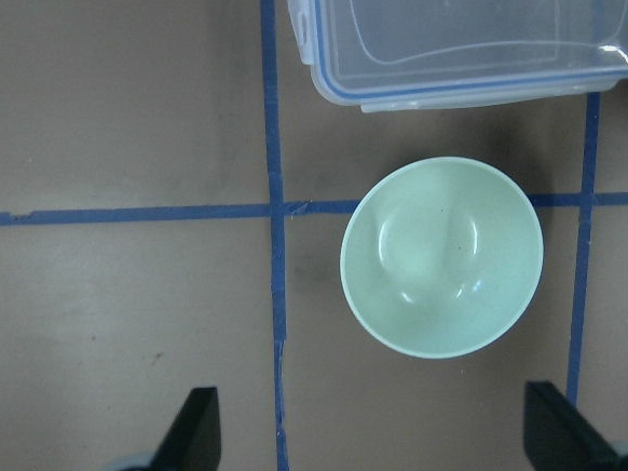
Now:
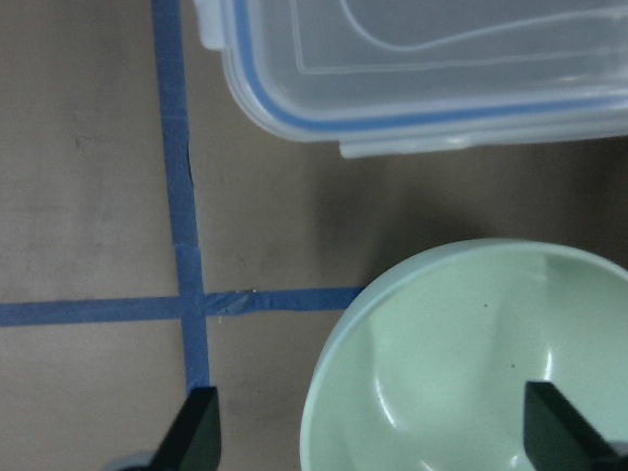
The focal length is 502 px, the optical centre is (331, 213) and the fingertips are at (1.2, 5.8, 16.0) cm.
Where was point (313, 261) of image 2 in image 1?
[344, 184]
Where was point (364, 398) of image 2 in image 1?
[372, 261]
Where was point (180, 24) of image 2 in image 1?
[276, 52]
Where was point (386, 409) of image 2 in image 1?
[385, 269]
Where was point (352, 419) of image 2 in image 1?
[366, 269]
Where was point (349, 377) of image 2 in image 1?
[364, 245]
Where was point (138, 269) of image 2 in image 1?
[248, 187]
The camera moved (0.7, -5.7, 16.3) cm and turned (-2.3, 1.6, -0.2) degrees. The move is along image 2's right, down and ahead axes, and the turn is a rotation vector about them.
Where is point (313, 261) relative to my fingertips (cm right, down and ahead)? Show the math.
Match in image 1: (344, 184)
Lens distortion: small
With the camera's turn undone = (344, 184) rotated by (2.3, -1.6, 0.2) degrees = (330, 164)
Shift in y = 164 − 261 = -97 px
Pixels from centre = 164 − 213 = -49 px
Depth = (focal length × move down − pixels from centre × move ahead) / shift = (502 × (-5.7) − (-49) × 16.3) / (-97) = (-2861.4 − (-798.7)) / (-97) = -2062.7 / (-97) = 21.3 cm
Right of the camera = (x − centre x) × depth / focal length = (313 − 331) × 21.3 / 502 = -0.8 cm
Down from the camera = (y − centre y) × depth / focal length = (261 − 213) × 21.3 / 502 = 2.0 cm
Offset = (right, down, depth) − fingertips = (-0.8, 2.0, 21.3) − (1.2, 5.8, 16.0) = (-2.0, -3.8, 5.3) cm
Between the fingers? no
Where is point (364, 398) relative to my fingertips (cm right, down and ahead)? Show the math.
Match in image 1: (372, 261)
Lens distortion: small
With the camera's turn undone = (372, 261) rotated by (2.3, -1.6, 0.2) degrees = (358, 241)
Shift in y = 241 − 398 = -157 px
Pixels from centre = 241 − 213 = 28 px
Depth = (focal length × move down − pixels from centre × move ahead) / shift = (502 × (-5.7) − 28 × 16.3) / (-157) = (-2861.4 − 456.4) / (-157) = -3317.8 / (-157) = 21.1 cm
Right of the camera = (x − centre x) × depth / focal length = (364 − 331) × 21.1 / 502 = 1.4 cm
Down from the camera = (y − centre y) × depth / focal length = (398 − 213) × 21.1 / 502 = 7.8 cm
Offset = (right, down, depth) − fingertips = (1.4, 7.8, 21.1) − (1.2, 5.8, 16.0) = (0.2, 2.0, 5.1) cm
Between the fingers? no
